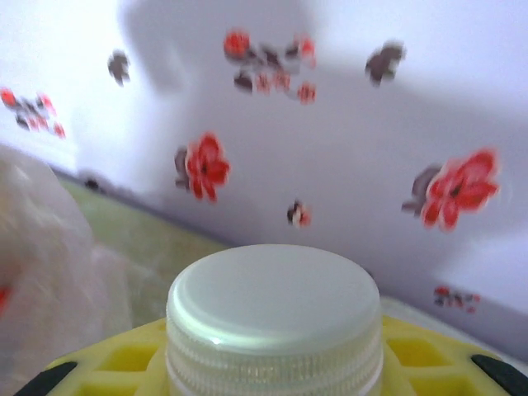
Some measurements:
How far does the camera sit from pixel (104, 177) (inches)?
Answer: About 21.7 in
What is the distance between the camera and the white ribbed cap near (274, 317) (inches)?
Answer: About 2.5 in
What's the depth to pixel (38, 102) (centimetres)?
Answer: About 49.9 cm
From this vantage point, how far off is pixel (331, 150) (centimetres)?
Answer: About 40.3 cm
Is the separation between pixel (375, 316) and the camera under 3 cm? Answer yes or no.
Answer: No
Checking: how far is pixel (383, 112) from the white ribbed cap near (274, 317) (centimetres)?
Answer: About 34.5 cm
